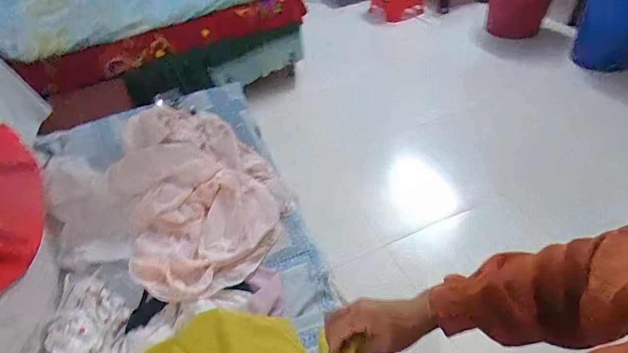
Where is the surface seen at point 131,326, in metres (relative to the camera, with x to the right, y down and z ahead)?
(-0.374, 0.307, 0.752)

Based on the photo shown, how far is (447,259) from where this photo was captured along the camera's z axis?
1.641 meters

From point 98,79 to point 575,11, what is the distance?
287.0 cm

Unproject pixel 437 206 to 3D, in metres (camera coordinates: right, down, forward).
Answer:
(0.639, 0.154, 1.894)

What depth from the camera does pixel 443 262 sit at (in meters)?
1.639

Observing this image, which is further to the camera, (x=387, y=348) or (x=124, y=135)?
(x=124, y=135)

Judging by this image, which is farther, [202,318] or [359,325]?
[202,318]

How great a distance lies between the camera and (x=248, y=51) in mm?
2085

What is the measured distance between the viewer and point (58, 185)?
1.043 meters

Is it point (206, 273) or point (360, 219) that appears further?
point (360, 219)

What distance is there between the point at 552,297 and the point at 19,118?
6.084ft

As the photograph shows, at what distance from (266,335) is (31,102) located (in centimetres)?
156.8

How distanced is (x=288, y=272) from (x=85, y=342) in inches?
16.68

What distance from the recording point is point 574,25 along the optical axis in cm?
220.8

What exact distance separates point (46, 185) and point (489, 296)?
115.1cm

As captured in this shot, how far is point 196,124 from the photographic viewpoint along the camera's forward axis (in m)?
1.119

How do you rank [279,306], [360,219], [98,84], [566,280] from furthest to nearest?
1. [98,84]
2. [360,219]
3. [279,306]
4. [566,280]

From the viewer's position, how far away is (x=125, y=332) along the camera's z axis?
2.443ft

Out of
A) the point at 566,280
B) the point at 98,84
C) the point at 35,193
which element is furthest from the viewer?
the point at 98,84

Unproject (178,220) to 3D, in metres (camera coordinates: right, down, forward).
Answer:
(-0.338, 0.110, 0.915)

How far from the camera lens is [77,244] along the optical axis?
3.196 ft

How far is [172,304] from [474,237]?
1.380 m

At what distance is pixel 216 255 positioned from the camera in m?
0.868
